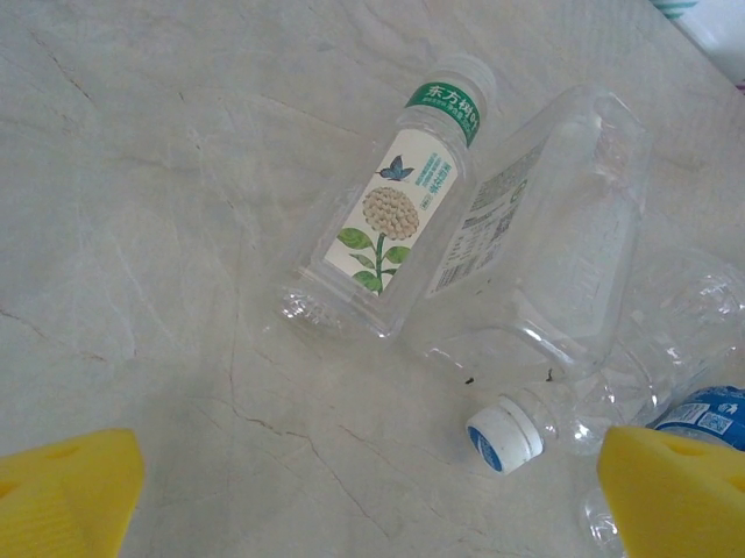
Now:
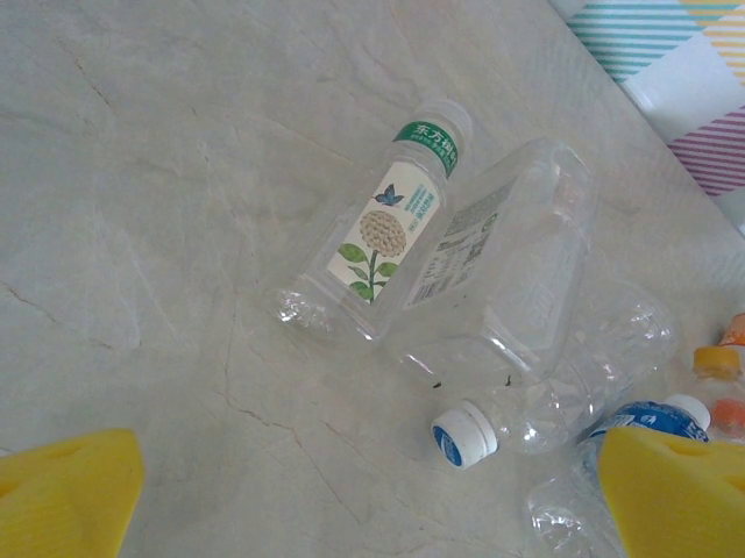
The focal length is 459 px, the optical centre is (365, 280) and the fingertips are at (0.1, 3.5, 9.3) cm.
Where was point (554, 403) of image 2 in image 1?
[609, 397]
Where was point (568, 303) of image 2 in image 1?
[619, 280]
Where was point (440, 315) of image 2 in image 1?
[464, 304]
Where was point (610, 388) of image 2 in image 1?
[677, 376]
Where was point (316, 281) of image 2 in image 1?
[313, 273]
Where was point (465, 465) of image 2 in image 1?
[506, 470]
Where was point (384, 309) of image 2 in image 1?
[396, 301]
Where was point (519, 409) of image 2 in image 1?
[567, 405]
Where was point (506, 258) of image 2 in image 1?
[539, 231]
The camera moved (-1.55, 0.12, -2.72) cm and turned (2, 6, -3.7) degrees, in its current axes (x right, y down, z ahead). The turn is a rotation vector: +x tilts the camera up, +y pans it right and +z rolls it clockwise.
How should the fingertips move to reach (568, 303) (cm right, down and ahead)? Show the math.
Same point in image 1: (619, 280)
Lens distortion: small
Without the rotation = (619, 280) rotated by (-2, -6, 3.7) degrees = (559, 310)
Parallax in x = 559 − 568 = -9 px, too small to triangulate
Depth by eye ≈ 22.5 cm
Right of the camera = (x − centre x) × depth ÷ focal length = (568 − 365) × 22.5 ÷ 459 = 10.0 cm
Down from the camera = (y − centre y) × depth ÷ focal length = (303 − 280) × 22.5 ÷ 459 = 1.1 cm
Offset = (right, down, depth) − fingertips = (10.0, 1.1, 22.5) − (0.1, 3.5, 9.3) = (9.9, -2.4, 13.2) cm
Is that point where the fingertips would close? no
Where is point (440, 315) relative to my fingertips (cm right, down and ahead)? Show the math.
Same point in image 1: (464, 304)
Lens distortion: small
Without the rotation = (464, 304) rotated by (-2, -6, 3.7) degrees = (413, 324)
Parallax in x = 413 − 440 = -27 px
Pixels from centre = 413 − 365 = 48 px
Depth = (focal length × move right − pixels from centre × move ahead) ÷ parallax = (459 × (-1.55) − 48 × (-2.72)) ÷ (-27) = (-711.45 − (-130.56)) ÷ (-27) = -580.89 ÷ (-27) = 21.5 cm
Right of the camera = (x − centre x) × depth ÷ focal length = (440 − 365) × 21.5 ÷ 459 = 3.5 cm
Down from the camera = (y − centre y) × depth ÷ focal length = (315 − 280) × 21.5 ÷ 459 = 1.6 cm
Offset = (right, down, depth) − fingertips = (3.5, 1.6, 21.5) − (0.1, 3.5, 9.3) = (3.4, -1.9, 12.2) cm
Is that point where the fingertips would close? no
